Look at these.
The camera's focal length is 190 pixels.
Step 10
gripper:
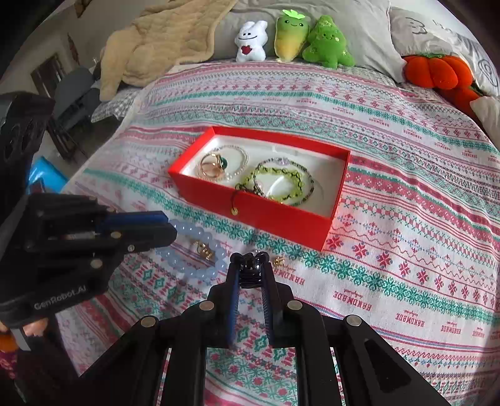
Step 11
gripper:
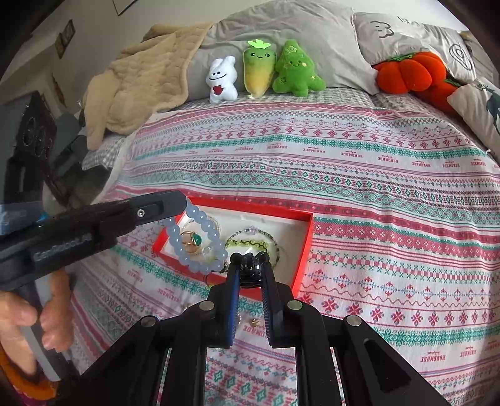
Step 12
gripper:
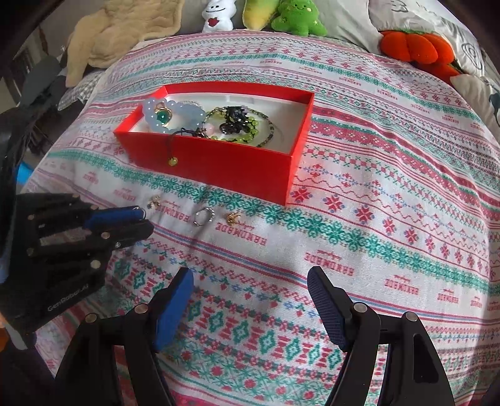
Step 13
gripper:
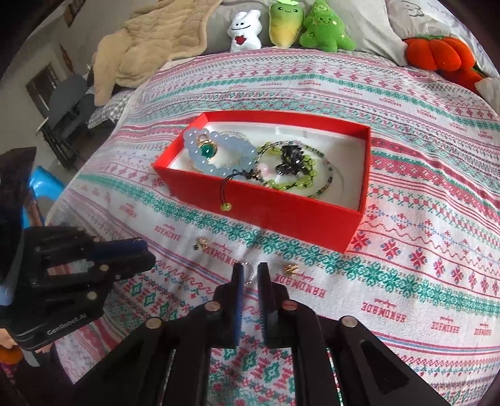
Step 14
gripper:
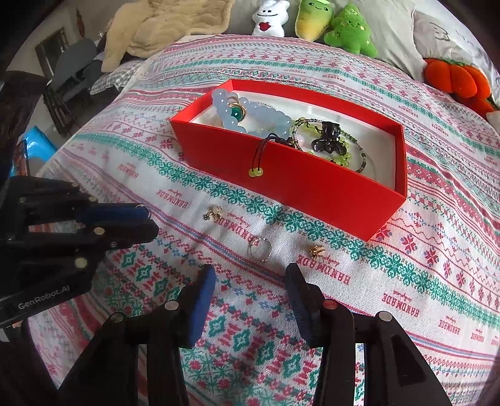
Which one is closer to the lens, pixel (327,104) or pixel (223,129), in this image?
Pixel (223,129).

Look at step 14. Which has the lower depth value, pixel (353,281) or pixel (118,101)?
Pixel (353,281).

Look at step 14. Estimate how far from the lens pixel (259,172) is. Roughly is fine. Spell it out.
Twelve centimetres.

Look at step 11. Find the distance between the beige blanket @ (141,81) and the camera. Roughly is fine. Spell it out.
Sixty-six centimetres.

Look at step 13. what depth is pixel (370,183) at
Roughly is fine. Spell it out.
Sixteen centimetres.

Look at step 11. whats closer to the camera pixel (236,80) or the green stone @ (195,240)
The green stone @ (195,240).

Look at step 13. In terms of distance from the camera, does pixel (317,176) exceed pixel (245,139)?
No.

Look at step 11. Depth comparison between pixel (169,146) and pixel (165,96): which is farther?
Pixel (165,96).

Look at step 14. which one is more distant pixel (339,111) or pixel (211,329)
Pixel (339,111).

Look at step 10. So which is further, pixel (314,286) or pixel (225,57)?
Pixel (225,57).

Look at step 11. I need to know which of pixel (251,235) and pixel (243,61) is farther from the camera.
Pixel (243,61).

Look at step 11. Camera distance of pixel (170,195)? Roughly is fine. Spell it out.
Thirteen centimetres.

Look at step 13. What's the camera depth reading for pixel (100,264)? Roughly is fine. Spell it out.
Eleven centimetres.

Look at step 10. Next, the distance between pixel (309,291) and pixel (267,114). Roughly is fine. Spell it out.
Twenty-seven centimetres.

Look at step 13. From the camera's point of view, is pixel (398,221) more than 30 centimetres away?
No.

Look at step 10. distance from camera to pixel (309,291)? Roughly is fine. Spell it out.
Sixteen centimetres.

